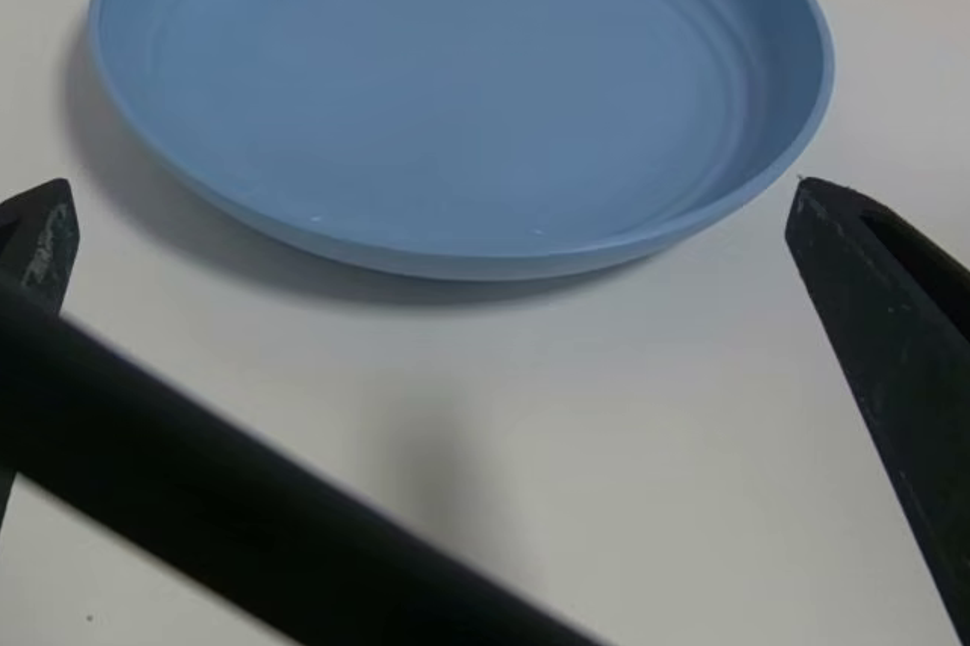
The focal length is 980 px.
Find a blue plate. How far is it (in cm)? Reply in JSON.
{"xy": [459, 49], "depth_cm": 29.4}
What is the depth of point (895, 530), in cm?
19.1
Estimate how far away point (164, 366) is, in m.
0.216
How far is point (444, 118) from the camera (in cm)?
27.2
